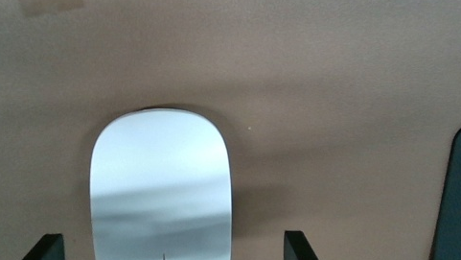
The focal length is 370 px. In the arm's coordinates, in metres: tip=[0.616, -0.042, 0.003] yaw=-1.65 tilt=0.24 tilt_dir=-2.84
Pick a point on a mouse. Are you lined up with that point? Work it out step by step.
Mouse: at (163, 215)
Where the gripper would land: (176, 239)
Offset right in the picture ≈ -0.005 m
Offset up in the picture ≈ 0.015 m
Picture right, in the arm's axes = (cos(yaw), sin(yaw)) = (cos(-1.65), sin(-1.65)) = (-0.079, -0.997)
Picture up, in the arm's axes = (-sin(yaw), cos(yaw)) = (0.997, -0.079)
Move = offset right × picture right + offset up × picture up = -0.005 × (-0.079, -0.997) + 0.015 × (0.997, -0.079) = (0.015, 0.004) m
Goal = tip + move = (0.616, -0.042) + (0.015, 0.004) = (0.631, -0.038) m
Length of the move = √(0.015² + 0.004²) = 0.016 m
Lined up (within 0.02 m)? 0.016 < 0.02, so yes
